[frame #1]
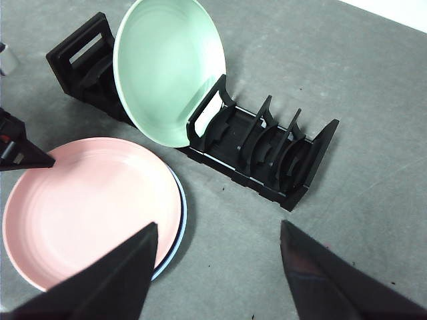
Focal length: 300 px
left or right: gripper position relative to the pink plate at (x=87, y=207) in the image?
right
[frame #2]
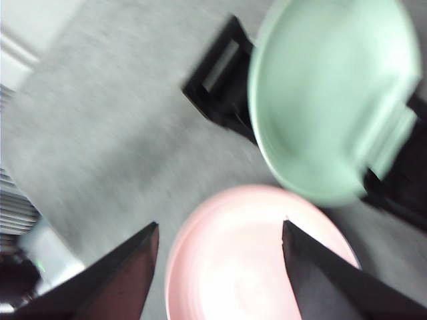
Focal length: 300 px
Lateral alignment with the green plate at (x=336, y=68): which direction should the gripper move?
right
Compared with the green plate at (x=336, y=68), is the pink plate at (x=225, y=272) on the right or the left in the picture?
left
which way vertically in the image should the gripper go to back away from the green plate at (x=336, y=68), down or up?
down
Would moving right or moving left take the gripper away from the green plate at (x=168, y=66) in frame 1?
right
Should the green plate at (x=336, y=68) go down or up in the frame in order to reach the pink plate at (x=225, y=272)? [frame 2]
down
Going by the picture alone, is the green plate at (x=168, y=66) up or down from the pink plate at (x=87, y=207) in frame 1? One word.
up
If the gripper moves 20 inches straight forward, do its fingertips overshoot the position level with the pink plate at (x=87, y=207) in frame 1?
yes
